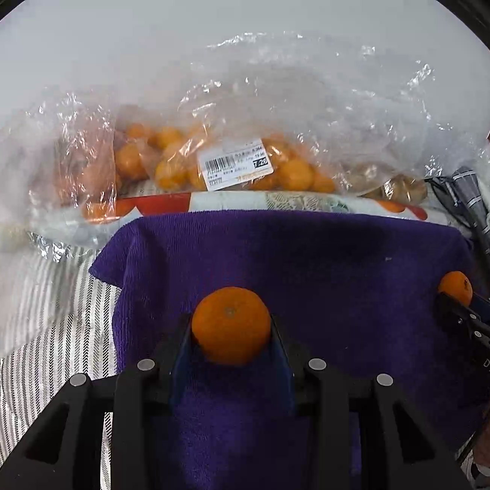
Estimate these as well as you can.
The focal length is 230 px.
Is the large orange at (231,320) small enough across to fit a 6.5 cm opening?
yes
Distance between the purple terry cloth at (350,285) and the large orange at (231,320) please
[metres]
~0.108 m
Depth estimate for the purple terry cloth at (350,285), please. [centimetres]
~15.8 cm
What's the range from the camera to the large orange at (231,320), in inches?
~3.9 in
